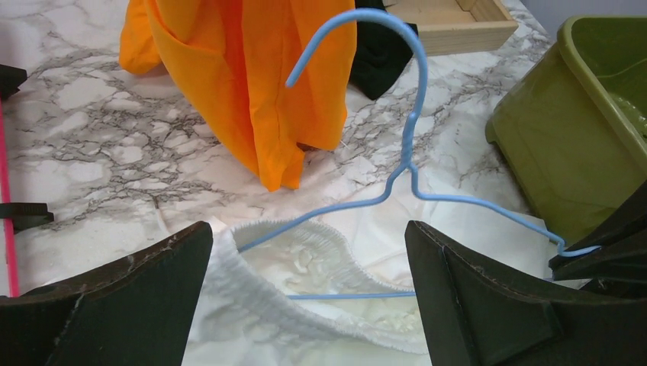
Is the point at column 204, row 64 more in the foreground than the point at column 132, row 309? no
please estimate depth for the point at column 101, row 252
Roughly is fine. 310 mm
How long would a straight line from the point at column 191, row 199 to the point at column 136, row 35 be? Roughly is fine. 193 mm
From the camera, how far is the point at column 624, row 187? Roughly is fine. 337 mm
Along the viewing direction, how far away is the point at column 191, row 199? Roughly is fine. 352 mm
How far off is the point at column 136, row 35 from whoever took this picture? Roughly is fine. 361 mm
